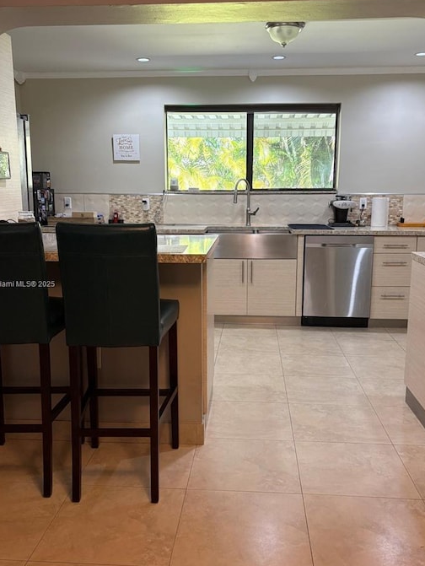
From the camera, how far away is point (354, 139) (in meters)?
4.83

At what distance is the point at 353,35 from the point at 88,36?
6.65 feet

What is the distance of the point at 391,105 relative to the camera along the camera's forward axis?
15.6 ft

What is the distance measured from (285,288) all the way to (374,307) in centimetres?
84

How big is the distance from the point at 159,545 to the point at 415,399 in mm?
1743

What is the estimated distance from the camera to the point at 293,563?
5.46 feet

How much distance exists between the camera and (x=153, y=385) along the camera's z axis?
1.97 meters

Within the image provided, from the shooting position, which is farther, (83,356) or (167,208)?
(167,208)

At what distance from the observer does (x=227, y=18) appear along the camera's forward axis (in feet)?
7.06

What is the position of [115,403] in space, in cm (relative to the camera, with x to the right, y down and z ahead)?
(-50, 62, 250)

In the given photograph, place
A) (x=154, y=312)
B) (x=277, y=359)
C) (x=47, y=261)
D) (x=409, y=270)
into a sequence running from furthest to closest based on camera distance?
(x=409, y=270) → (x=277, y=359) → (x=47, y=261) → (x=154, y=312)

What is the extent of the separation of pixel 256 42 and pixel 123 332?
2982 millimetres

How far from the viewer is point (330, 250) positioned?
4413mm

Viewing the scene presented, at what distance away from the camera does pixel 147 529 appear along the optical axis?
72.0 inches

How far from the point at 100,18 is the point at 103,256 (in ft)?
3.65

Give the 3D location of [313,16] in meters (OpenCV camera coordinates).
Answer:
(0.44, -1.17, 2.14)

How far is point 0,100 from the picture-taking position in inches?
123

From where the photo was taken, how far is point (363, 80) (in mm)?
4741

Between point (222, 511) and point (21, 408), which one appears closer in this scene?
point (222, 511)

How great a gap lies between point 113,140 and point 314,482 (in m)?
3.96

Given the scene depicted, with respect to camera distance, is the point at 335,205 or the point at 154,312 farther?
the point at 335,205

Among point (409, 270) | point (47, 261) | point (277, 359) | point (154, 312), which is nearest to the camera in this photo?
point (154, 312)

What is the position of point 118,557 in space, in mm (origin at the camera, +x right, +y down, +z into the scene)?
(-328, 957, 1694)
